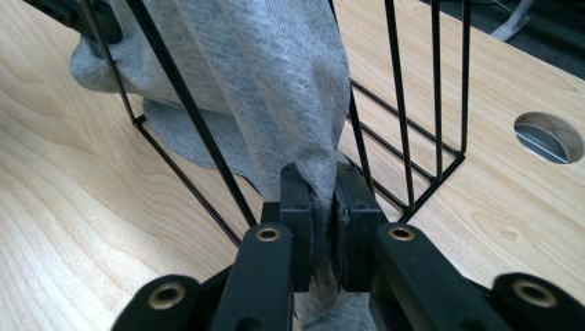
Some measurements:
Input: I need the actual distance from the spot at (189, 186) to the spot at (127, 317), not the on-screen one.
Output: 15.7 cm
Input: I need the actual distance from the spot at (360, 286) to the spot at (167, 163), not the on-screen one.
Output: 17.3 cm
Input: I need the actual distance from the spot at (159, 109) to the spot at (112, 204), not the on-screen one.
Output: 7.8 cm
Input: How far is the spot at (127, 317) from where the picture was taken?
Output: 5.1 cm
